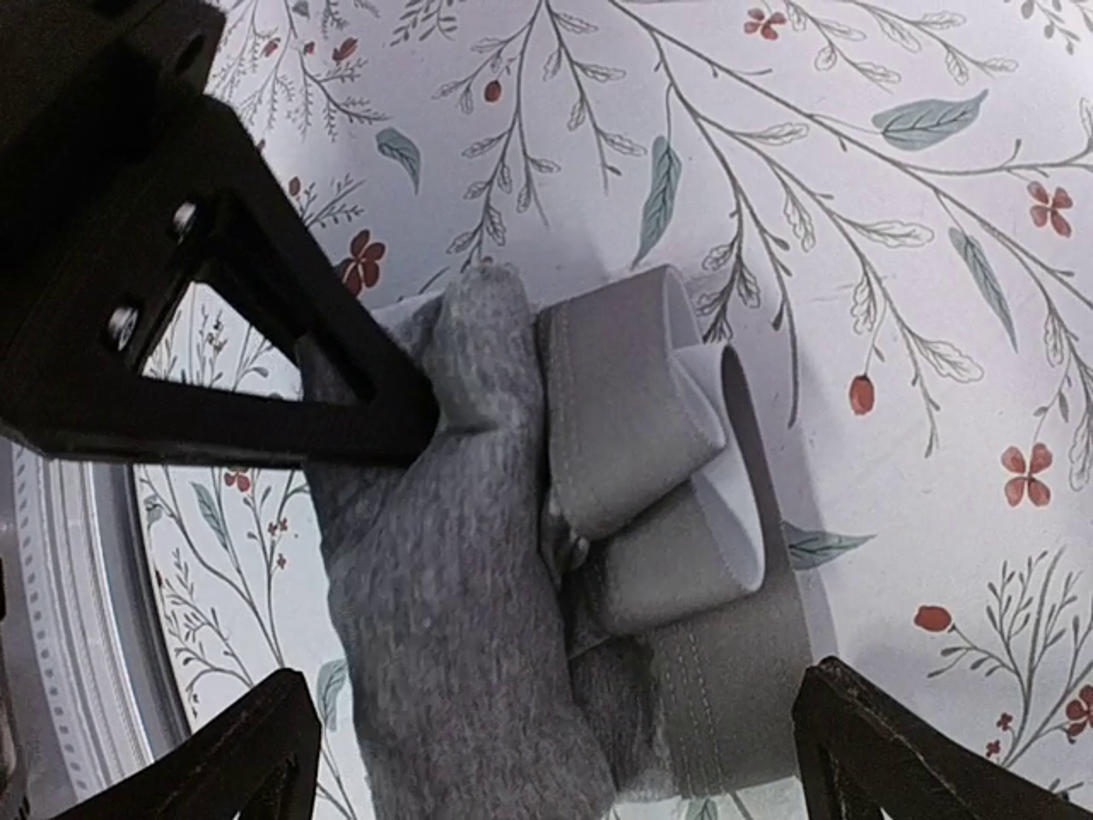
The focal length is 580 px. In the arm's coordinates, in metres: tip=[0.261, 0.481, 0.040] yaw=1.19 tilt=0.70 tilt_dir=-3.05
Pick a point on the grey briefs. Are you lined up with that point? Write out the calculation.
Grey briefs: at (453, 583)
Spot straight below the gripper: (561, 700)
Offset right in the image ~ -0.012 m
Offset up in the image ~ 0.023 m
Image right, in the arm's axes = (cos(yaw), sin(yaw)) = (cos(1.19), sin(1.19)) = (0.372, 0.928)
Image up, in the arm's axes = (-sin(yaw), cos(yaw)) = (-0.928, 0.372)
Move = offset right * image right + offset up * image up = -0.012 * (0.372, 0.928) + 0.023 * (-0.928, 0.372) = (-0.026, -0.003) m
New position = tip + move = (0.261, 0.481) + (-0.026, -0.003) = (0.235, 0.478) m
Length of the move = sqrt((-0.026)**2 + (-0.003)**2) = 0.026 m
Lined up (within 0.02 m)? 0.026 >= 0.02, so no
